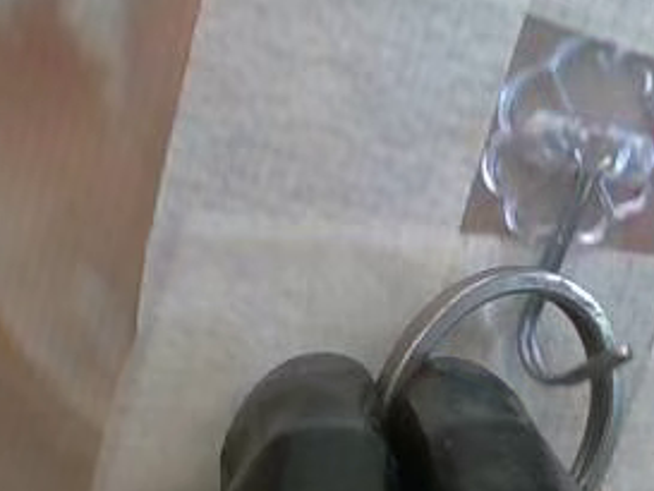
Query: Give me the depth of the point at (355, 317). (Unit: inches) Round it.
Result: 4 inches.
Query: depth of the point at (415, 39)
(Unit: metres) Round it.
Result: 0.10 metres.
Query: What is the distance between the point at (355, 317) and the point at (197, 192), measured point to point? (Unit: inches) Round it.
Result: 1 inch.
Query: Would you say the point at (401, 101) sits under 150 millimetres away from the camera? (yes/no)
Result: Yes.
